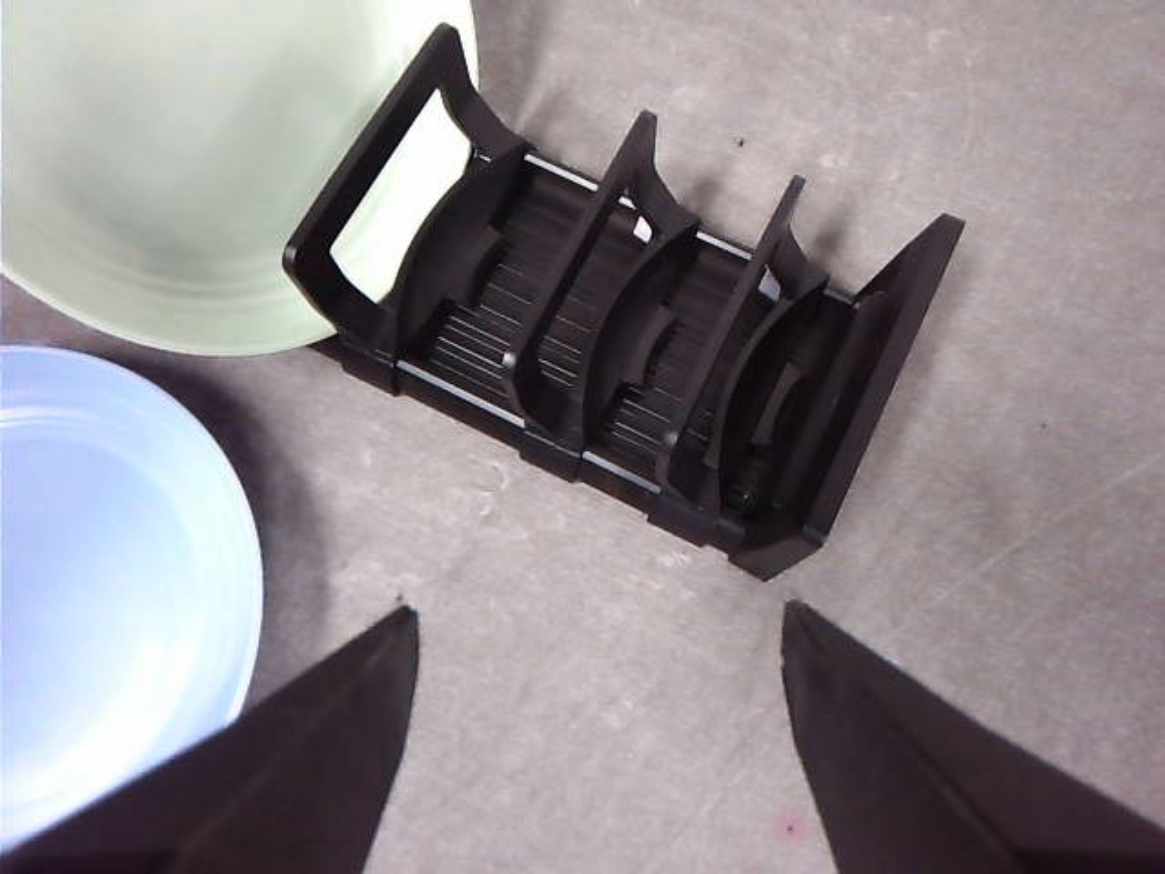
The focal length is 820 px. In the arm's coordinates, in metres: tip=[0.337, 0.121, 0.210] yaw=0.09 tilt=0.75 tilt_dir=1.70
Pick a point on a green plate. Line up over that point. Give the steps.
Green plate: at (182, 166)
Where the gripper would land: (612, 707)
Offset right in the picture ≈ -0.146 m
Offset up in the picture ≈ 0.168 m
Picture right, in the arm's axes = (cos(yaw), sin(yaw)) = (cos(0.09), sin(0.09)) = (0.996, 0.090)
Picture up, in the arm's axes = (-sin(yaw), cos(yaw)) = (-0.090, 0.996)
Move = offset right * picture right + offset up * picture up = -0.146 * (0.996, 0.090) + 0.168 * (-0.090, 0.996) = (-0.161, 0.154) m
New position = tip + move = (0.337, 0.121) + (-0.161, 0.154) = (0.176, 0.275) m
Distance to move = sqrt((-0.161)^2 + 0.154^2) = 0.223 m
Lined up before moving (within 0.02 m)? 0.223 >= 0.02, so no
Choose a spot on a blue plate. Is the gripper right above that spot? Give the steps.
Blue plate: at (91, 583)
Where the gripper would land: (612, 707)
Offset right in the picture ≈ -0.187 m
Offset up in the picture ≈ 0.040 m
Picture right, in the arm's axes = (cos(yaw), sin(yaw)) = (cos(0.09), sin(0.09)) = (0.996, 0.090)
Picture up, in the arm's axes = (-sin(yaw), cos(yaw)) = (-0.090, 0.996)
Move = offset right * picture right + offset up * picture up = -0.187 * (0.996, 0.090) + 0.040 * (-0.090, 0.996) = (-0.190, 0.023) m
New position = tip + move = (0.337, 0.121) + (-0.190, 0.023) = (0.147, 0.144) m
Distance to move = sqrt((-0.190)^2 + 0.023^2) = 0.191 m
Lined up (within 0.02 m)? 0.191 >= 0.02, so no
